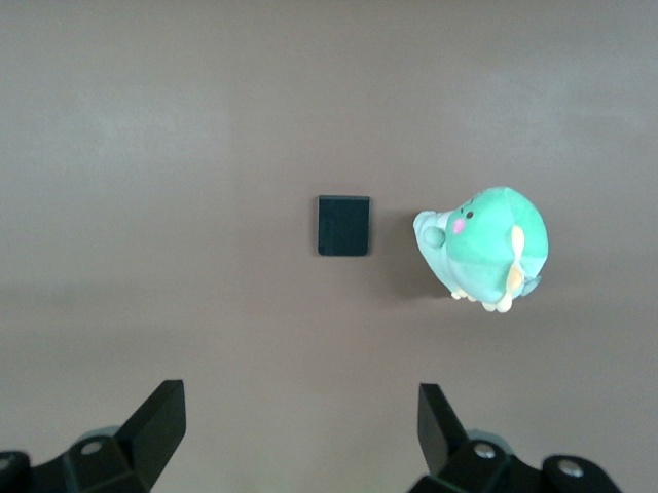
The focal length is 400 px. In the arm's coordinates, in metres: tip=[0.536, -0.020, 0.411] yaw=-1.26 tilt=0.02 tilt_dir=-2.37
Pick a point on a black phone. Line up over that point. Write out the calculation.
Black phone: pixel (343, 225)
Going straight down, the gripper lands at: (318, 250)
Gap right in the picture ≈ 0.038 m
Gap up in the picture ≈ 0.035 m
Picture right, in the arm's axes = (cos(yaw), sin(yaw)) = (cos(-1.26), sin(-1.26)) = (0.306, -0.952)
Picture up, in the arm's axes = (-sin(yaw), cos(yaw)) = (0.952, 0.306)
Move = gap right × picture right + gap up × picture up = 0.038 × (0.306, -0.952) + 0.035 × (0.952, 0.306) = (0.045, -0.025) m
Target = tip + move = (0.536, -0.020) + (0.045, -0.025) = (0.581, -0.045) m
Distance to move = √(0.045² + (-0.025)²) = 0.051 m
Lined up to begin with (within 0.02 m)? 0.051 ≥ 0.02, so no
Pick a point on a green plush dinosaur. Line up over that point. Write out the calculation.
Green plush dinosaur: pixel (488, 244)
Going straight down, the gripper lands at: (318, 250)
Gap right in the picture ≈ 0.175 m
Gap up in the picture ≈ 0.028 m
Picture right, in the arm's axes = (cos(yaw), sin(yaw)) = (cos(-1.26), sin(-1.26)) = (0.306, -0.952)
Picture up, in the arm's axes = (-sin(yaw), cos(yaw)) = (0.952, 0.306)
Move = gap right × picture right + gap up × picture up = 0.175 × (0.306, -0.952) + 0.028 × (0.952, 0.306) = (0.080, -0.158) m
Target = tip + move = (0.536, -0.020) + (0.080, -0.158) = (0.616, -0.178) m
Distance to move = √(0.080² + (-0.158)²) = 0.177 m
Lined up to begin with (within 0.02 m)? 0.177 ≥ 0.02, so no
